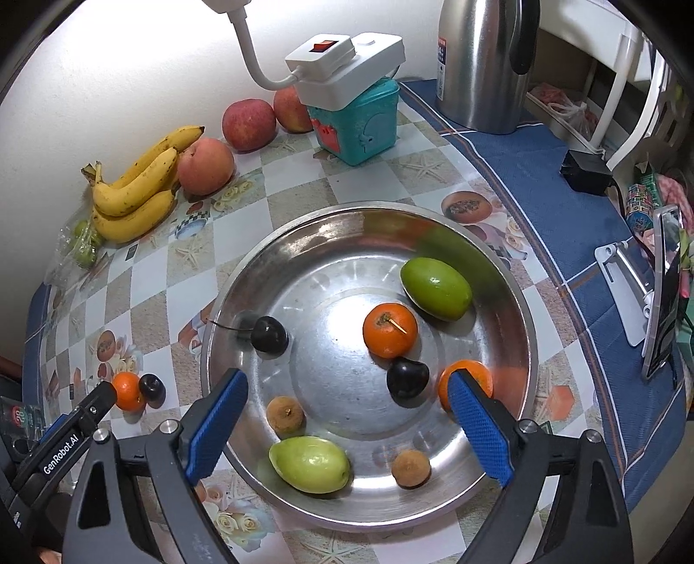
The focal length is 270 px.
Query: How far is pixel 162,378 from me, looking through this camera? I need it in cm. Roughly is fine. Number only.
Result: 21
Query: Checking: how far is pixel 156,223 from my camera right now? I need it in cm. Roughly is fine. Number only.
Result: 29
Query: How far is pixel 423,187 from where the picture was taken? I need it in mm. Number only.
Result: 243
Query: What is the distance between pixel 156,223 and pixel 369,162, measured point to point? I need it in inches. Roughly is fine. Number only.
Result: 12
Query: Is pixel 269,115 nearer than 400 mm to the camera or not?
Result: yes
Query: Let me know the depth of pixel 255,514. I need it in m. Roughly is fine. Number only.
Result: 0.16
